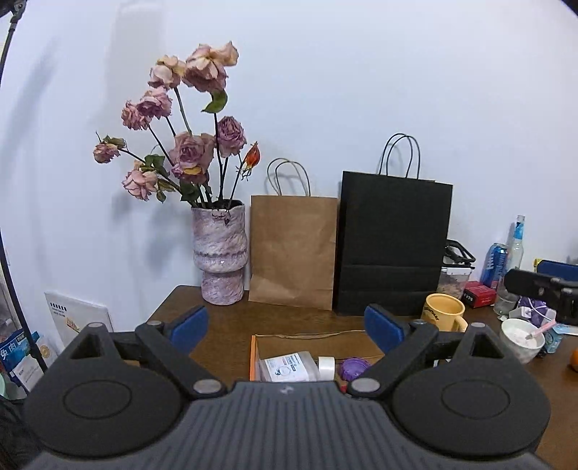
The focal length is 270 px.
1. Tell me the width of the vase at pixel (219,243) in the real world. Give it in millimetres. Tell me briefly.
Somewhere near 126 millimetres.
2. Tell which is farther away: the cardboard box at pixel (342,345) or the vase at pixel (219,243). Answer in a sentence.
That's the vase.
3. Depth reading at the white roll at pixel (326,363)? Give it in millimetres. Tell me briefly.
Roughly 399 millimetres.
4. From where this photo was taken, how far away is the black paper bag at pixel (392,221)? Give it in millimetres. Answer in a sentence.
The black paper bag at pixel (392,221) sits about 555 millimetres away.
